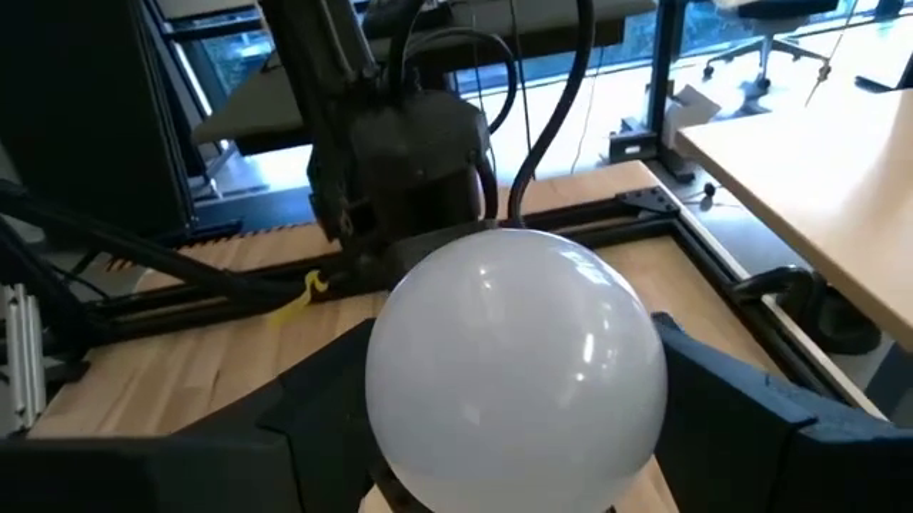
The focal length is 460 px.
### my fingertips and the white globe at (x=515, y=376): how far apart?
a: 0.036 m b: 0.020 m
a: 0.036 m

